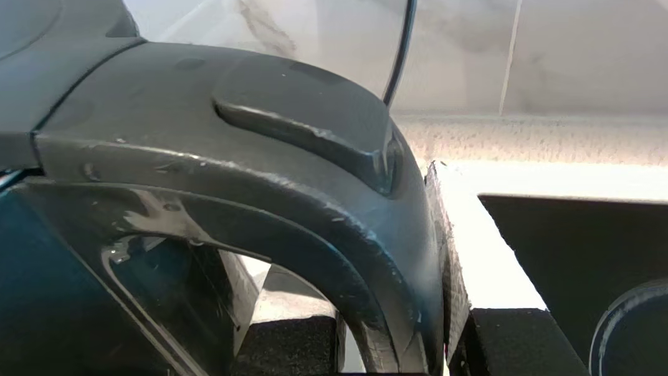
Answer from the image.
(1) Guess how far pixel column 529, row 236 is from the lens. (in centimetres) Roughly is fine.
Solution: 30 cm
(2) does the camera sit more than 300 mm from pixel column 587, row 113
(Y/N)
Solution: Y
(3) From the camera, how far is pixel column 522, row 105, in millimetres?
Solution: 374 mm
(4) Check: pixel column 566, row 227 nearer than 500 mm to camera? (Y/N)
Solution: Y
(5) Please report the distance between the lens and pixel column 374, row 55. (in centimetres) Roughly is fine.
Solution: 38 cm
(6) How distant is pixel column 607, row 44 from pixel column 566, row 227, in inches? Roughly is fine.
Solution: 6 in
